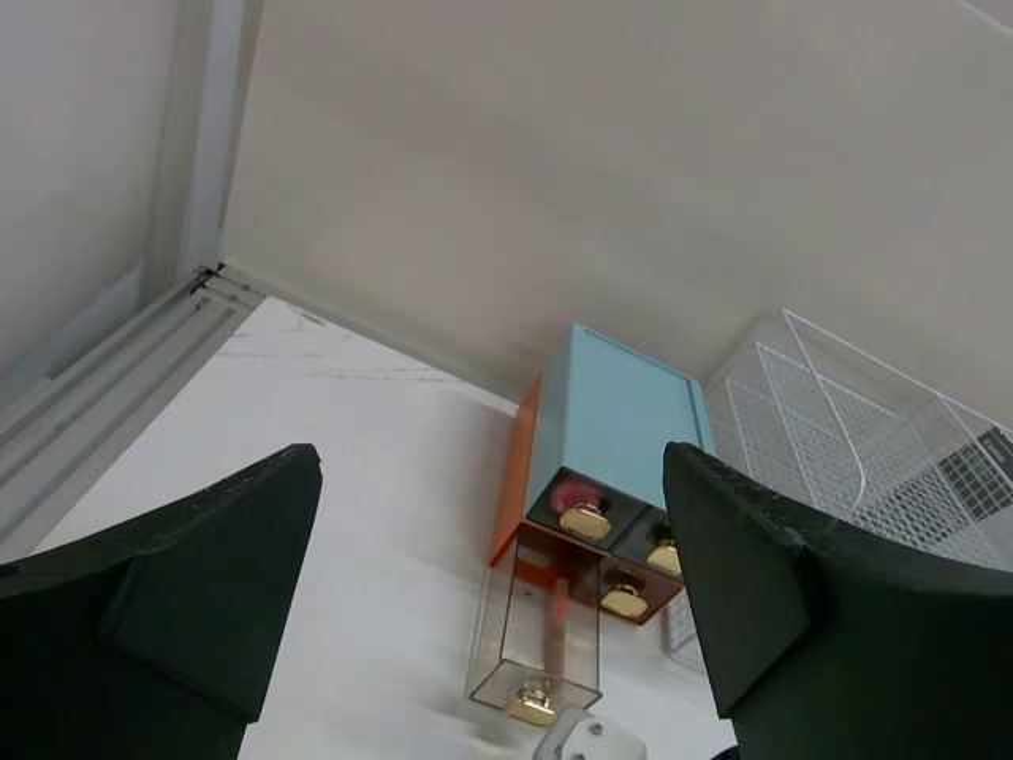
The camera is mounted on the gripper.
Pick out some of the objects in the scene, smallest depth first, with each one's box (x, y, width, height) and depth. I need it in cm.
red round object: [549, 478, 52, 37], 49.4 cm
small drawer cabinet: [491, 325, 223, 299], 52.1 cm
white wire basket: [670, 312, 343, 358], 74.8 cm

